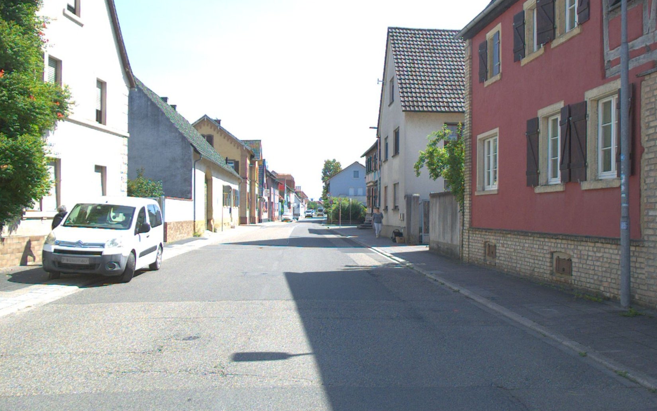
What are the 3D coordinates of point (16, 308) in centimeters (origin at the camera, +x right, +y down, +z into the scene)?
(-487, 154, 1019)

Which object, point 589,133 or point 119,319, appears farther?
point 589,133

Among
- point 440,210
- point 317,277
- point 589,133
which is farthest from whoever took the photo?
point 440,210

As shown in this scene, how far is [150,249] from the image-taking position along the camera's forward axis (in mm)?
15383

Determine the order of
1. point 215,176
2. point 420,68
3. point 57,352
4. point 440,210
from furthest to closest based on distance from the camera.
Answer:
1. point 215,176
2. point 420,68
3. point 440,210
4. point 57,352

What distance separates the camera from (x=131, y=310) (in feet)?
32.4

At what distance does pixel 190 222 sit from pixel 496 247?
70.6ft

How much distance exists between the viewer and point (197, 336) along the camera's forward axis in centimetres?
782

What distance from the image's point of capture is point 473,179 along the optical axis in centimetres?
1801

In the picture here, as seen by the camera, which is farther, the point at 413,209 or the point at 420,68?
the point at 420,68

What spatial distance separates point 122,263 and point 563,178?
913cm

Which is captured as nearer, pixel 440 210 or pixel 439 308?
pixel 439 308

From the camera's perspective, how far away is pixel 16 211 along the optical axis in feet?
49.1

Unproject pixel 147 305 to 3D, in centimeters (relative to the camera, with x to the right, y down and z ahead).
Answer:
(-293, 154, 1046)

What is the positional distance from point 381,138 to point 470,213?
20.7 meters

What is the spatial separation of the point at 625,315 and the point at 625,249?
3.64 feet

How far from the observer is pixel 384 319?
29.9 feet

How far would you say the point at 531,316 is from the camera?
9.24 m

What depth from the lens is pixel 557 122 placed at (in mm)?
13428

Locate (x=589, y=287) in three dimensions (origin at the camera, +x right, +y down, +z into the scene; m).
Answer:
(4.55, 1.36, 11.01)

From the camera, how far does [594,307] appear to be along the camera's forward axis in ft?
31.5

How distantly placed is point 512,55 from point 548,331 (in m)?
8.68

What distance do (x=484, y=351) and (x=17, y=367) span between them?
4819mm
